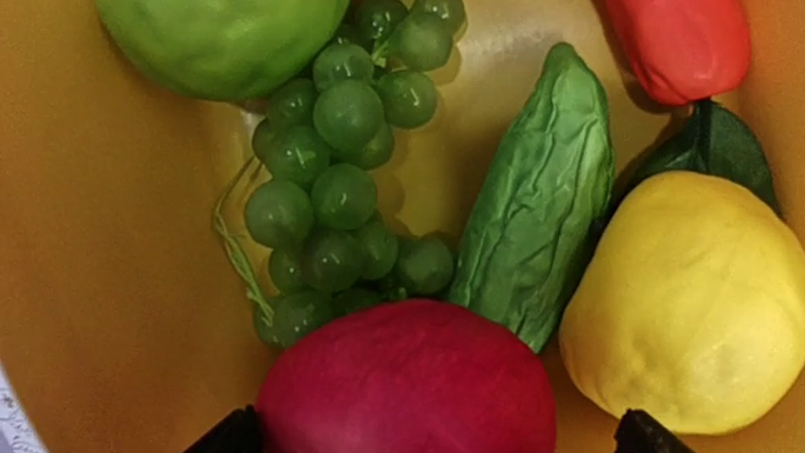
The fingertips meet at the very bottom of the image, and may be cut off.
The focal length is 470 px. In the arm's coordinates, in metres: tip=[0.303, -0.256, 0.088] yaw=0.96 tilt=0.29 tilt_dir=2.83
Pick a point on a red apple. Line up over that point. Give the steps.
Red apple: pixel (409, 410)
Where the gripper would land: (439, 439)
Error right in the picture ≈ -0.005 m
Error up in the picture ≈ 0.015 m
Picture right, in the arm's axes = (cos(yaw), sin(yaw)) = (cos(0.96), sin(0.96)) = (0.574, 0.819)
Picture up, in the arm's axes = (-sin(yaw), cos(yaw)) = (-0.819, 0.574)
Move = error right × picture right + error up × picture up = -0.005 × (0.574, 0.819) + 0.015 × (-0.819, 0.574) = (-0.015, 0.005) m
New position = tip + move = (0.303, -0.256) + (-0.015, 0.005) = (0.288, -0.251) m
Distance to move = √((-0.015)² + 0.005²) = 0.016 m
Lined up before the move (within 0.02 m)? 0.016 < 0.02, so yes
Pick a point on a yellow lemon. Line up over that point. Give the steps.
Yellow lemon: pixel (688, 325)
Where the gripper would land: (439, 439)
Error right in the picture ≈ 0.055 m
Error up in the picture ≈ 0.024 m
Picture right, in the arm's axes = (cos(yaw), sin(yaw)) = (cos(0.96), sin(0.96)) = (0.574, 0.819)
Picture up, in the arm's axes = (-sin(yaw), cos(yaw)) = (-0.819, 0.574)
Move = error right × picture right + error up × picture up = 0.055 × (0.574, 0.819) + 0.024 × (-0.819, 0.574) = (0.012, 0.059) m
New position = tip + move = (0.303, -0.256) + (0.012, 0.059) = (0.315, -0.197) m
Distance to move = √(0.012² + 0.059²) = 0.060 m
Lined up before the move (within 0.02 m)? 0.060 ≥ 0.02, so no
